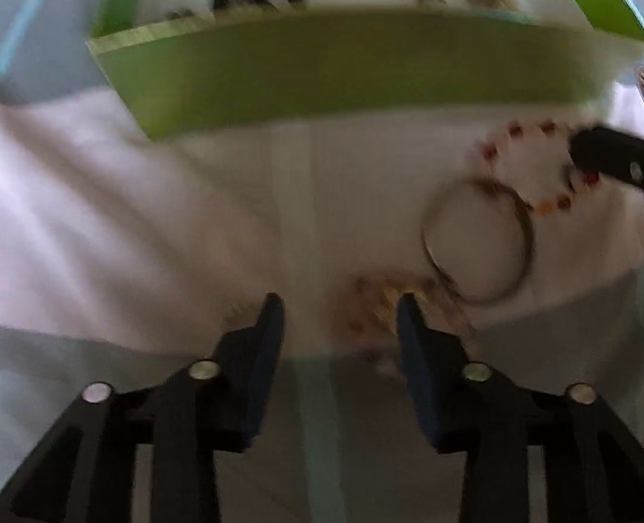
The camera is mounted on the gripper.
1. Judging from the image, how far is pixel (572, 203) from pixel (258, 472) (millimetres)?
A string stretched from pixel (572, 203) to pixel (258, 472) would measure 211 mm.
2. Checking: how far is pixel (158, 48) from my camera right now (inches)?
Pixel (158, 48) appears at a camera distance of 3.7 in.
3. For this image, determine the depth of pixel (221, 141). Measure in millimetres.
The estimated depth of pixel (221, 141) from the camera is 158 mm.
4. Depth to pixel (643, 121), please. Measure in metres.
Pixel (643, 121) sits 0.192 m from the camera.
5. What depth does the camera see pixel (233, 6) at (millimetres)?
From where the picture was taken, pixel (233, 6) is about 142 mm away.
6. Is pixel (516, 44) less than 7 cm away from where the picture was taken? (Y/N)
N.
